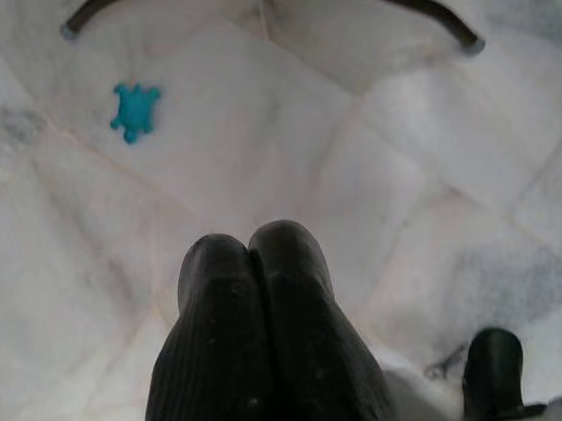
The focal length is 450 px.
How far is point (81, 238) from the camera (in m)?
0.679
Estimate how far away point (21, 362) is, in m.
0.675
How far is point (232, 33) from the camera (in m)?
0.685
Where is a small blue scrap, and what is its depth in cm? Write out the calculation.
Location: (134, 111)
Opposite edges: (132, 142), (138, 84)
Apparent size = sqrt((138 - 132)^2 + (142 - 84)^2) = 58 px
Physical size ≈ 9.1 cm
Depth = focal length * physical size / apparent size = 450 * 9.1 / 58 = 70.6 cm
